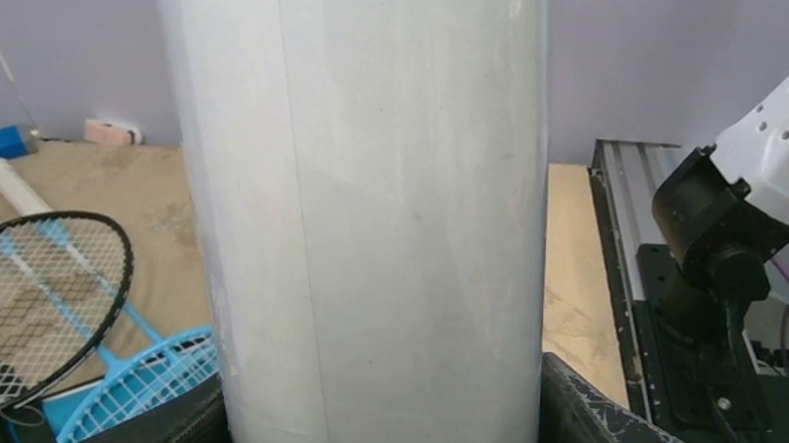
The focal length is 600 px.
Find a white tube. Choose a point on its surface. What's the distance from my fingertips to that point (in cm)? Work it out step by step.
Where the fingertips would meet: pixel (410, 367), depth ≈ 14.8 cm
White tube: pixel (357, 36), depth ≈ 6.7 cm
Forward = object depth - fingertip depth = 6.7 - 14.8 = -8.1 cm
Right of the fingertips ≈ -0.2 cm
Down from the fingertips ≈ -5.1 cm
Distance = √(forward² + right² + down²) = √((-8.1)² + (-0.2)² + (-5.1)²) = 9.6 cm
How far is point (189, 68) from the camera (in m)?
0.07
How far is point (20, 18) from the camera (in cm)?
68.4
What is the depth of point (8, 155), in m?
0.69
